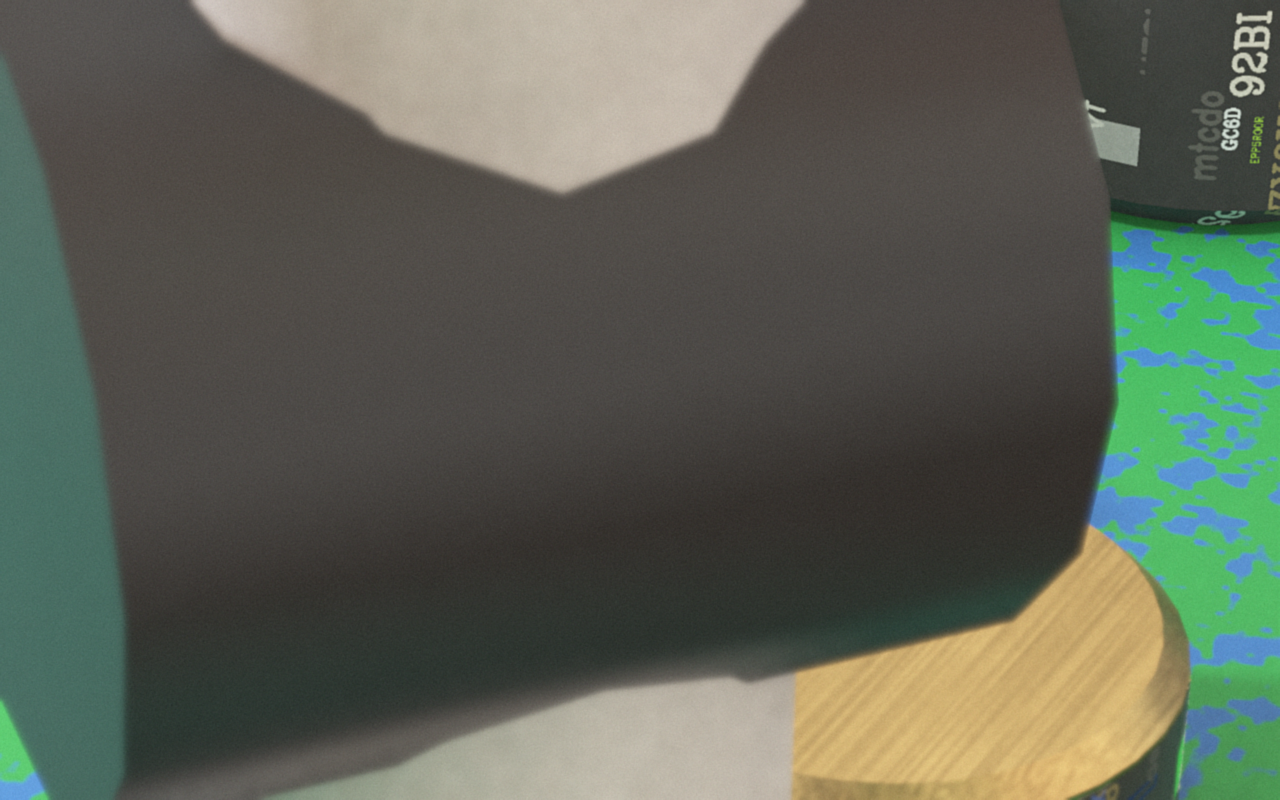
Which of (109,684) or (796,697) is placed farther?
(796,697)

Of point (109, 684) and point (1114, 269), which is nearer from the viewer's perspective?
point (109, 684)

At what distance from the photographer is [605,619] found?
12.97 inches

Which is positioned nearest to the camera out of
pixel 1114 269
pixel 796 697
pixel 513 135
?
pixel 513 135

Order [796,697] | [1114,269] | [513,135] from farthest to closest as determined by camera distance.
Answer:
1. [1114,269]
2. [796,697]
3. [513,135]

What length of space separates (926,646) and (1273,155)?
19.5 centimetres

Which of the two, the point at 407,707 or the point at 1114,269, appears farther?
the point at 1114,269

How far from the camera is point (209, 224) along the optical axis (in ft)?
1.003

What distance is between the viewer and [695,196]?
0.319m

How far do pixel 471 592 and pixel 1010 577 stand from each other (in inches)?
2.21

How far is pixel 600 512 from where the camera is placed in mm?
320

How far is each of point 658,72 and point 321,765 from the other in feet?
0.228

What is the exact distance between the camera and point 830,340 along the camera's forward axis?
12.76 inches

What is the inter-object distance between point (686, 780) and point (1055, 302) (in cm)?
5.9

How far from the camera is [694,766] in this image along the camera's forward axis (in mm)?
354

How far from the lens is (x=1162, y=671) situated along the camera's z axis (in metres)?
0.508

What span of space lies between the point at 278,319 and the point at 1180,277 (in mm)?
386

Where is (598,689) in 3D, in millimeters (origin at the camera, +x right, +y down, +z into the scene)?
(-4, 26, 341)

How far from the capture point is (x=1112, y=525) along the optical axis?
0.602m

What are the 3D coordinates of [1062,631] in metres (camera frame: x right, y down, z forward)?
(0.057, 0.031, 0.514)

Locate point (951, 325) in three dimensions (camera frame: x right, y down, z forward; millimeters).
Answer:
(27, -6, 328)

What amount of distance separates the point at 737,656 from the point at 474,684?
1.13 inches

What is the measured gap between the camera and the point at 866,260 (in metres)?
0.323
